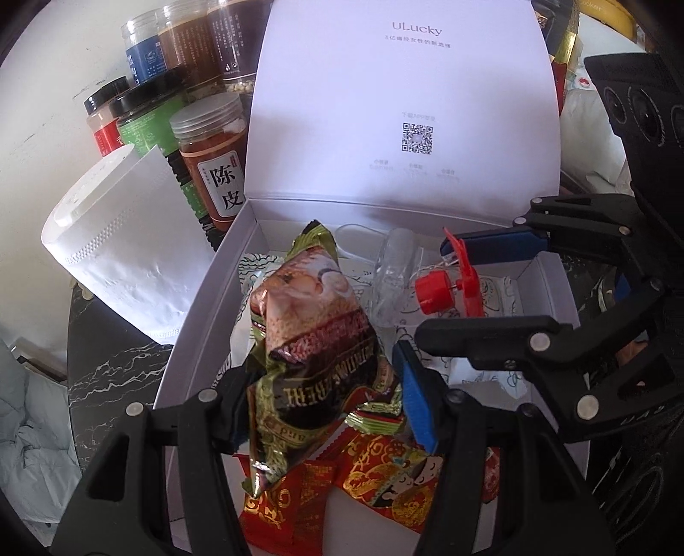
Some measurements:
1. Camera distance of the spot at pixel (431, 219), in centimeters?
15.4 cm
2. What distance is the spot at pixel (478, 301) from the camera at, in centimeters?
10.5 cm
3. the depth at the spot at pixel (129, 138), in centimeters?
14.7 cm
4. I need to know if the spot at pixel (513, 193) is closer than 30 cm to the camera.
Yes
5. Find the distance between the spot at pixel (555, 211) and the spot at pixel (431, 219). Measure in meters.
0.081 m
